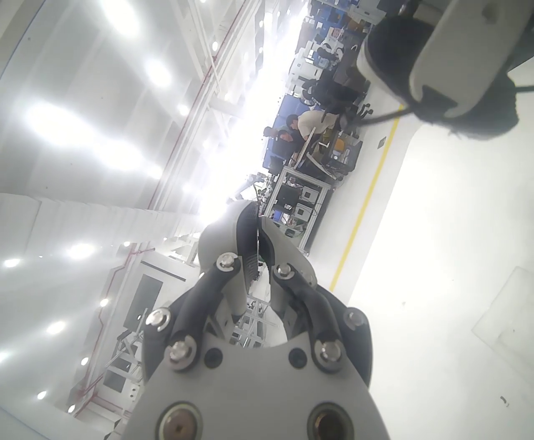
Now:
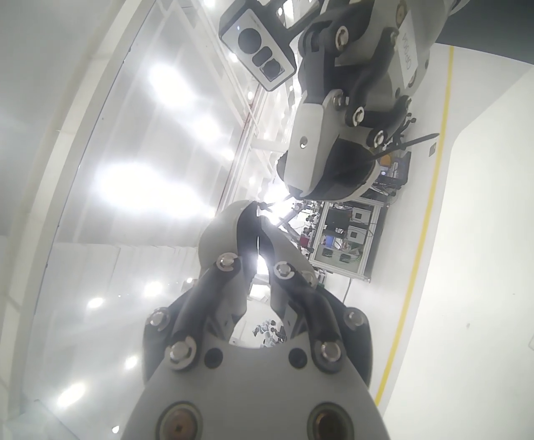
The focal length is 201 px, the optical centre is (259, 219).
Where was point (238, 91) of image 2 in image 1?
[202, 38]
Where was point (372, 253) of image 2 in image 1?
[314, 230]
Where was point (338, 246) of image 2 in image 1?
[284, 221]
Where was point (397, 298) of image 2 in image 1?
[329, 271]
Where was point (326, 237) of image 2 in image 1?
[275, 212]
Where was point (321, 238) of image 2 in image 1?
[270, 213]
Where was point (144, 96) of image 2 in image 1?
[85, 18]
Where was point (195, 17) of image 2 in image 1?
out of view
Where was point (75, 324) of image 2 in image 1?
out of view
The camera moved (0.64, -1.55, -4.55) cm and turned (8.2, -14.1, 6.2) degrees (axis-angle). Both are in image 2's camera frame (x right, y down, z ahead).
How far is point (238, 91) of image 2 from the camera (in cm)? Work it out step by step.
Same point in image 1: (202, 38)
Lens distortion: too large to triangulate
Depth ≈ 578.1 cm
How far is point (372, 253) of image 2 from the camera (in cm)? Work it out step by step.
Same point in image 1: (314, 230)
Lens distortion: small
With the camera's turn undone = (314, 230) rotated by (-8.2, 14.1, -6.2) degrees = (377, 252)
Disparity in x = 377 - 372 = 5 px, too small to triangulate
Depth ≈ 306.4 cm
